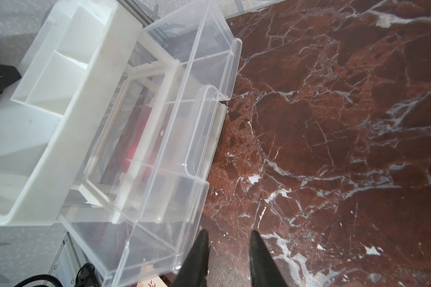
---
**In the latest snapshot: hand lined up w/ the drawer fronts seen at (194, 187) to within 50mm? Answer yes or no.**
Yes

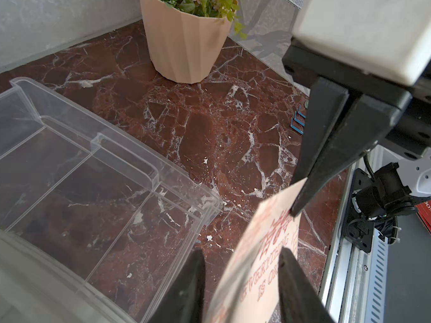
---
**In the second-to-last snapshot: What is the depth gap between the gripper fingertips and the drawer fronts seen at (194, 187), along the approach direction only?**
54mm

